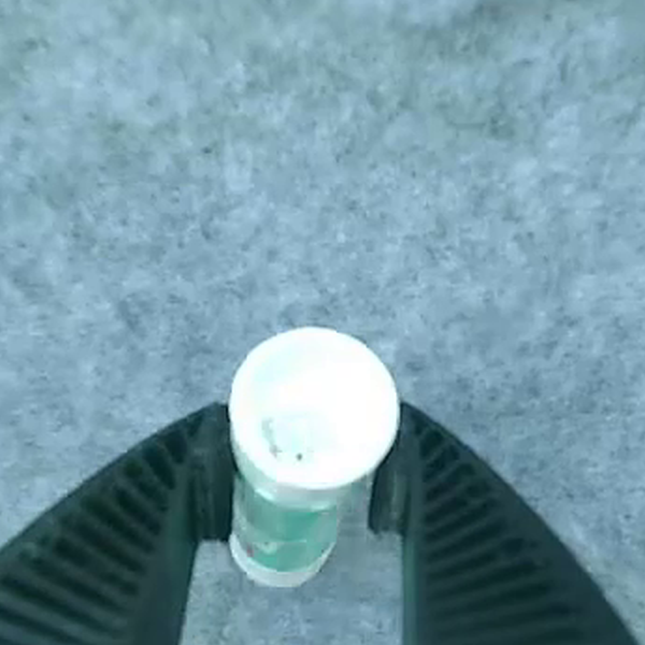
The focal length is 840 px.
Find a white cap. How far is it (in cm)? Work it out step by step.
Pixel: (311, 402)
Edges: (239, 467), (378, 359)
Size in pixels = sqrt((378 - 239)**2 + (467 - 359)**2) = 176 px
True size ~ 2.4 cm
Distance from the camera = focal length * true size / size in pixels = 840 * 2.4 / 176 = 11.5 cm
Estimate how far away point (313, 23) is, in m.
0.138
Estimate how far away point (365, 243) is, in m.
0.152
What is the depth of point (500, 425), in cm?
16.4
